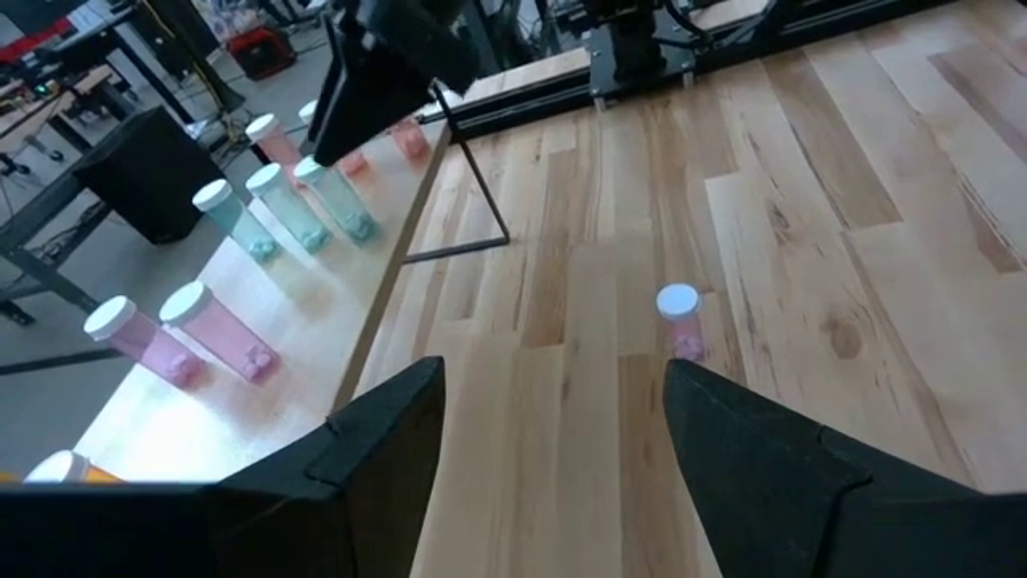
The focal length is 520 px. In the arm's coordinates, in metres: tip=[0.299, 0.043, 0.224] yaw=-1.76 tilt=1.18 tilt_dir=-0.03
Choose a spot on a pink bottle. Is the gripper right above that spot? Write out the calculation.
Pink bottle: pixel (119, 326)
Where the gripper would land: below the picture
Error right in the picture ≈ -0.269 m
Error up in the picture ≈ 0.134 m
Picture right, in the arm's axes = (cos(yaw), sin(yaw)) = (cos(-1.76), sin(-1.76)) = (-0.188, -0.982)
Picture up, in the arm's axes = (-sin(yaw), cos(yaw)) = (0.982, -0.188)
Move = error right · picture right + error up · picture up = -0.269 · (-0.188, -0.982) + 0.134 · (0.982, -0.188) = (0.182, 0.239) m
New position = tip + move = (0.299, 0.043) + (0.182, 0.239) = (0.481, 0.282) m
Distance to move = √(0.182² + 0.239²) = 0.300 m
Lined up (within 0.02 m)? 0.300 ≥ 0.02, so no
